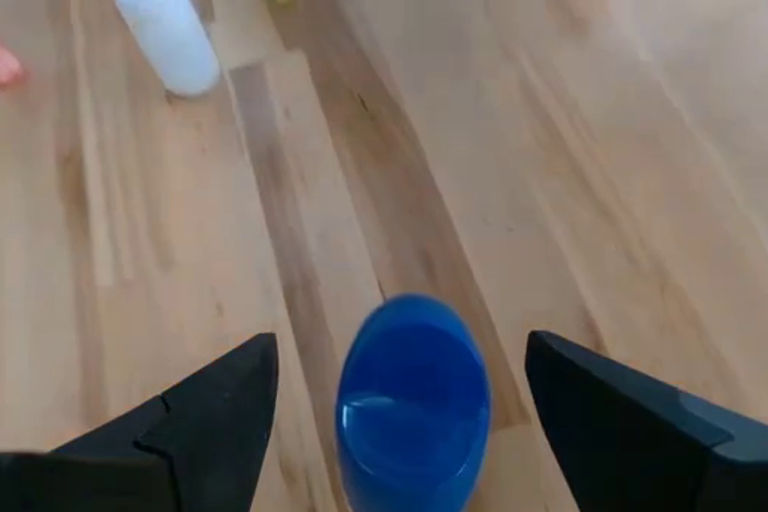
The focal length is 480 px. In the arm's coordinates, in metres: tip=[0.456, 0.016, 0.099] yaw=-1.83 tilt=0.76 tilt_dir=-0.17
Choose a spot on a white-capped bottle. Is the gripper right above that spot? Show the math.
White-capped bottle: pixel (167, 29)
Spot straight below the gripper: (410, 364)
Offset right in the picture ~ -0.113 m
Offset up in the picture ~ 0.173 m
Picture right, in the arm's axes = (cos(yaw), sin(yaw)) = (cos(-1.83), sin(-1.83)) = (-0.256, -0.967)
Picture up, in the arm's axes = (-sin(yaw), cos(yaw)) = (0.967, -0.256)
Move = offset right * picture right + offset up * picture up = -0.113 * (-0.256, -0.967) + 0.173 * (0.967, -0.256) = (0.196, 0.065) m
Goal = tip + move = (0.456, 0.016) + (0.196, 0.065) = (0.652, 0.081) m
Distance to move = sqrt(0.196**2 + 0.065**2) = 0.206 m
Lined up (within 0.02 m)? 0.206 >= 0.02, so no
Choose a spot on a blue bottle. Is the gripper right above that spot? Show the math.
Blue bottle: pixel (411, 410)
Spot straight below the gripper: (410, 364)
Offset right in the picture ~ 0.000 m
Offset up in the picture ~ -0.011 m
Picture right, in the arm's axes = (cos(yaw), sin(yaw)) = (cos(-1.83), sin(-1.83)) = (-0.256, -0.967)
Picture up, in the arm's axes = (-sin(yaw), cos(yaw)) = (0.967, -0.256)
Move = offset right * picture right + offset up * picture up = 0.000 * (-0.256, -0.967) + (-0.011) * (0.967, -0.256) = (-0.011, 0.003) m
Goal = tip + move = (0.456, 0.016) + (-0.011, 0.003) = (0.445, 0.019) m
Distance to move = sqrt((-0.011)**2 + 0.003**2) = 0.011 m
Lined up (within 0.02 m)? 0.011 < 0.02, so yes
